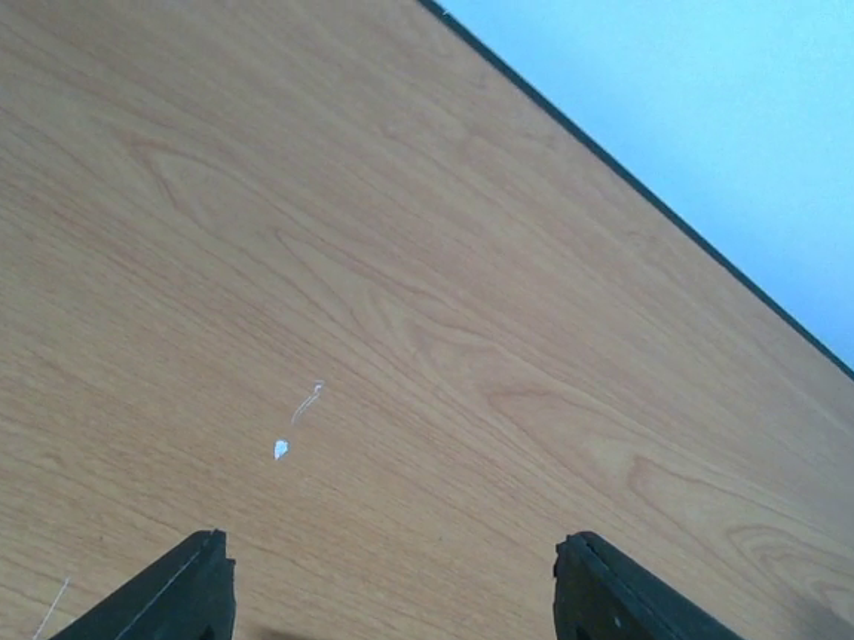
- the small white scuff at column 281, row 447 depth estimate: 24.5 centimeters
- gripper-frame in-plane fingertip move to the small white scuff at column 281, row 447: left 4.8 centimeters; down 6.6 centimeters
